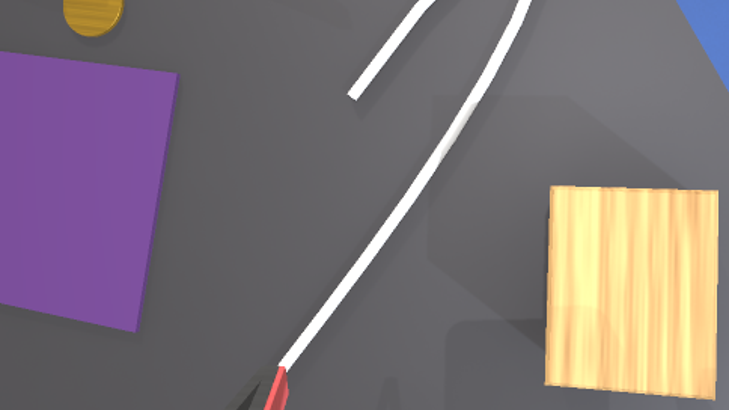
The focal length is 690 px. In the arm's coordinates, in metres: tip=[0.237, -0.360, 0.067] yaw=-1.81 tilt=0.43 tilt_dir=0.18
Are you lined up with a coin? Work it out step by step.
Coin: pixel (94, 3)
Spot straight below the gripper: (553, 309)
Offset right in the picture ~ -0.171 m
Offset up in the picture ~ 0.109 m
Picture right, in the arm's axes = (cos(yaw), sin(yaw)) = (cos(-1.81), sin(-1.81)) = (-0.237, -0.972)
Picture up, in the arm's axes = (-sin(yaw), cos(yaw)) = (0.972, -0.237)
Move = offset right * picture right + offset up * picture up = -0.171 * (-0.237, -0.972) + 0.109 * (0.972, -0.237) = (0.146, 0.140) m
New position = tip + move = (0.237, -0.360) + (0.146, 0.140) = (0.383, -0.220) m
Distance to move = sqrt(0.146**2 + 0.140**2) = 0.202 m
Lined up (within 0.02 m)? 0.202 >= 0.02, so no
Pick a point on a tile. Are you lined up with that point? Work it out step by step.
Tile: pixel (54, 183)
Spot straight below the gripper: (553, 309)
Offset right in the picture ~ -0.187 m
Offset up in the picture ~ 0.040 m
Picture right, in the arm's axes = (cos(yaw), sin(yaw)) = (cos(-1.81), sin(-1.81)) = (-0.237, -0.972)
Picture up, in the arm's axes = (-sin(yaw), cos(yaw)) = (0.972, -0.237)
Move = offset right * picture right + offset up * picture up = -0.187 * (-0.237, -0.972) + 0.040 * (0.972, -0.237) = (0.083, 0.172) m
New position = tip + move = (0.237, -0.360) + (0.083, 0.172) = (0.320, -0.188) m
Distance to move = sqrt(0.083**2 + 0.172**2) = 0.191 m
Lined up (within 0.02 m)? 0.191 >= 0.02, so no
